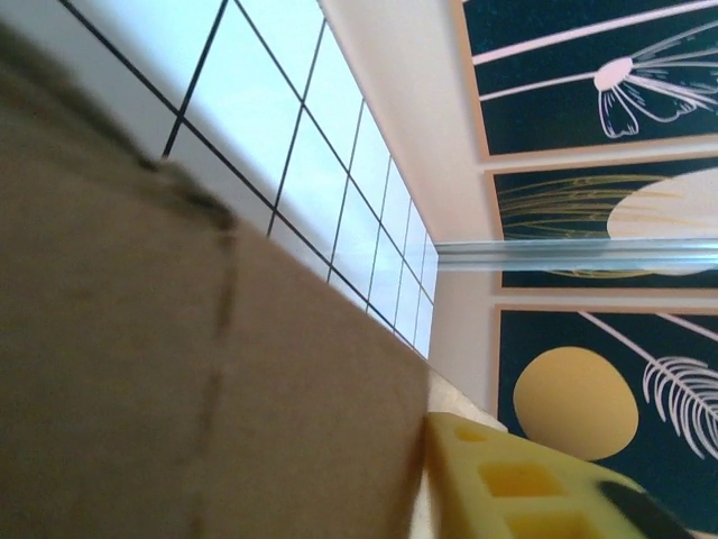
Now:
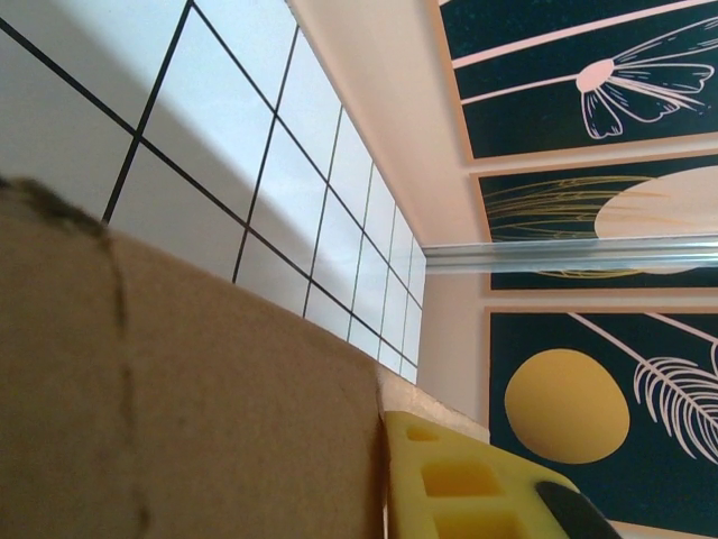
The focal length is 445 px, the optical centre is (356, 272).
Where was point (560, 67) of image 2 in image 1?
[578, 65]
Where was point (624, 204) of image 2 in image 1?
[637, 204]
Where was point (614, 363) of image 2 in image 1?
[623, 362]
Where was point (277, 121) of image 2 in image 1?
[304, 111]
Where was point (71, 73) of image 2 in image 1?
[124, 54]
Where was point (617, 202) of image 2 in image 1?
[630, 202]
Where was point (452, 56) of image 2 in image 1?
[473, 53]
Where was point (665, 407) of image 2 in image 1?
[674, 406]
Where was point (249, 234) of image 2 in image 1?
[276, 217]
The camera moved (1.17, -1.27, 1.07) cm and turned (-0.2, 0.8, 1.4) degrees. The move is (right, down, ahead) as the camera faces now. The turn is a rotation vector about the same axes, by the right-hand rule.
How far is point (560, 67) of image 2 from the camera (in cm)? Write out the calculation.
In image 1: (578, 65)
Lens distortion: small
Without the rotation = (578, 65) rotated by (0.2, -0.8, -1.4) degrees = (566, 59)
Shift in y = 59 - 67 = -8 px, too small to triangulate
Depth: about 44.0 cm
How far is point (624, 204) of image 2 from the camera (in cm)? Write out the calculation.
In image 1: (637, 204)
Lens distortion: small
Without the rotation = (637, 204) rotated by (0.2, -0.8, -1.4) degrees = (627, 196)
Shift in y = 196 - 204 = -8 px, too small to triangulate
Depth: about 64.5 cm
